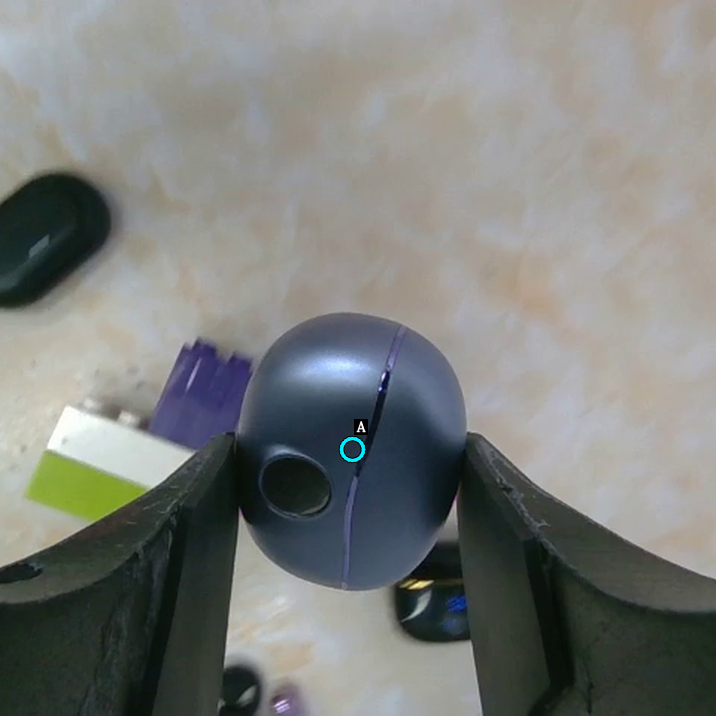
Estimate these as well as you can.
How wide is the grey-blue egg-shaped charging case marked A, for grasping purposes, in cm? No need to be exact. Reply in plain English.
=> Maybe 5 centimetres.
